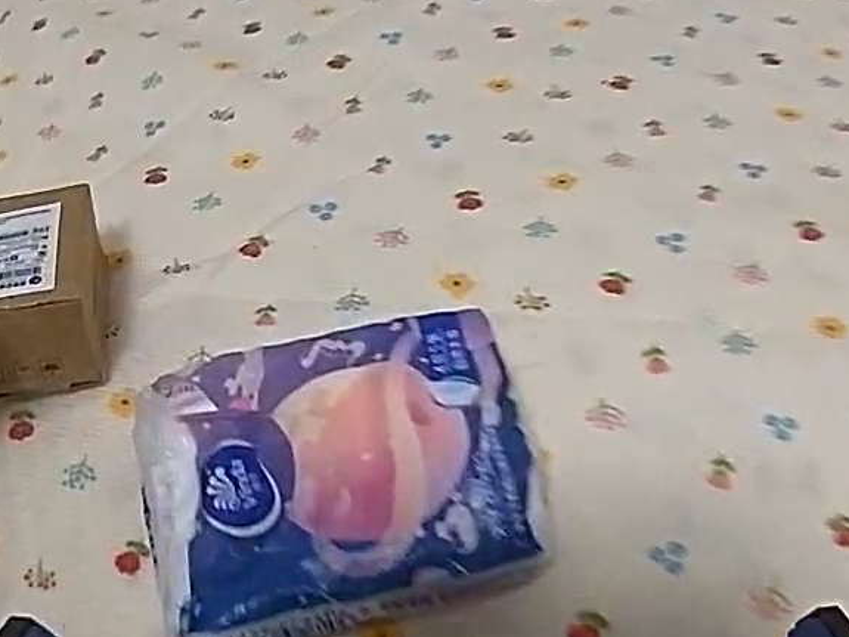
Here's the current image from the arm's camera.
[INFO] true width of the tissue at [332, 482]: 6.9 centimeters.
